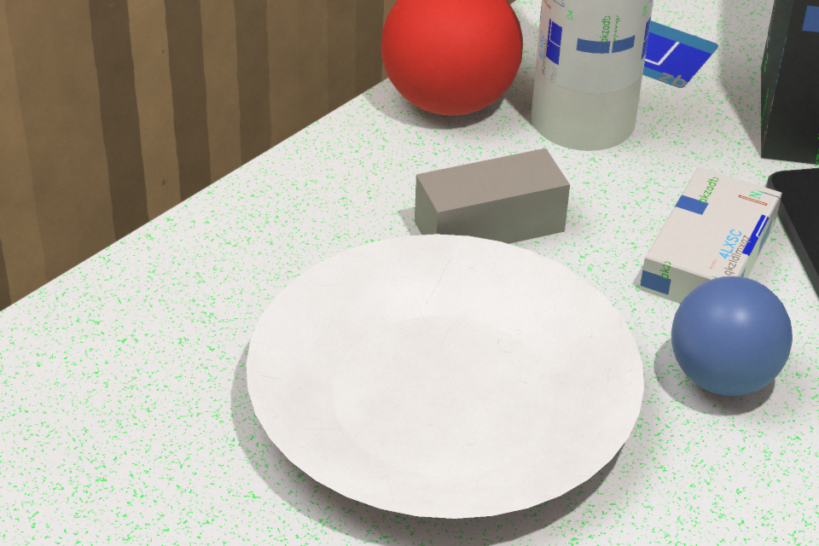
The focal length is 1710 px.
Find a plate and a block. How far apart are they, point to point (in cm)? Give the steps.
Plate: at (444, 376), depth ≈ 82.4 cm
Block: at (495, 199), depth ≈ 88.0 cm
Difference in the image plane ≈ 9.2 cm
Depth difference = 88.0 - 82.4 = 5.6 cm
Total distance = sqrt(difference in the image plane^2 + depth difference^2) = sqrt(9.2^2 + 5.6^2) = 10.8 cm
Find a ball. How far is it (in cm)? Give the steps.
Pixel: (731, 335)
Opposite edges: (689, 293), (774, 378)
Apparent size = sqrt((774 - 689)^2 + (378 - 293)^2) = 120 px
Physical size ≈ 5.6 cm
Depth = focal length * physical size / apparent size = 1710 * 5.6 / 120 = 79.8 cm
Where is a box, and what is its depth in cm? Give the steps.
Pixel: (710, 235)
Opposite edges: (667, 218), (754, 263)
Apparent size = sqrt((754 - 667)^2 + (263 - 218)^2) = 98 px
Physical size ≈ 5.0 cm
Depth = focal length * physical size / apparent size = 1710 * 5.0 / 98 = 87.2 cm
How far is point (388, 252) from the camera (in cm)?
86.5
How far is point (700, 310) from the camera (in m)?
0.797
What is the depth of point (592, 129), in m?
0.954
